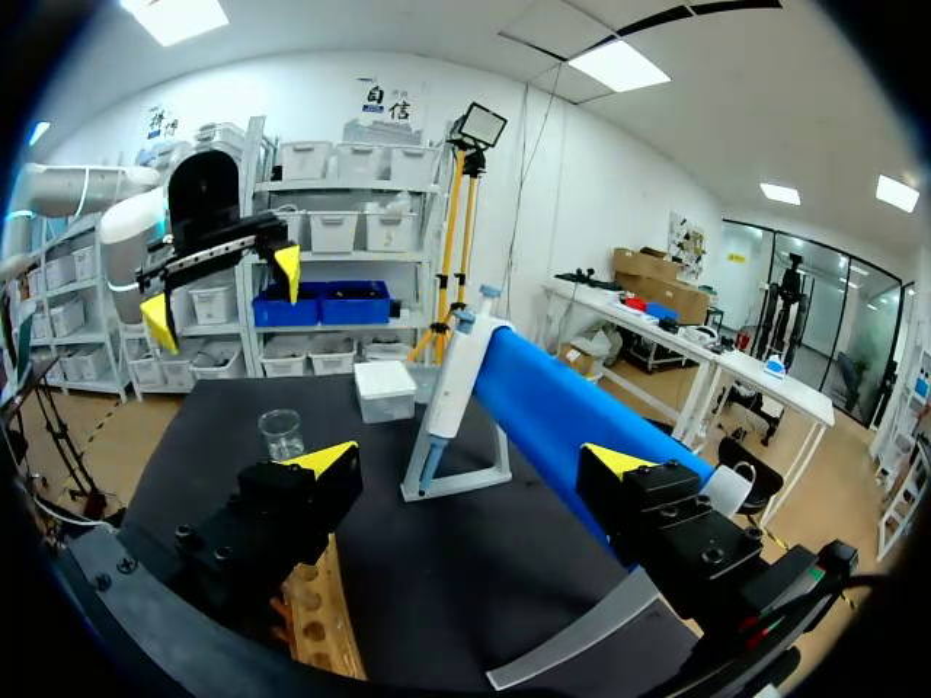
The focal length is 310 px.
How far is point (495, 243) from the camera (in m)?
2.470
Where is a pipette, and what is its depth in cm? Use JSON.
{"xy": [457, 372], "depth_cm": 26.5}
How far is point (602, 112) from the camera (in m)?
2.293
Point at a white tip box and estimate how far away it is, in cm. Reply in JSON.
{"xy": [386, 390], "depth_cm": 53.3}
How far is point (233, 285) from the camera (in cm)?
148.6
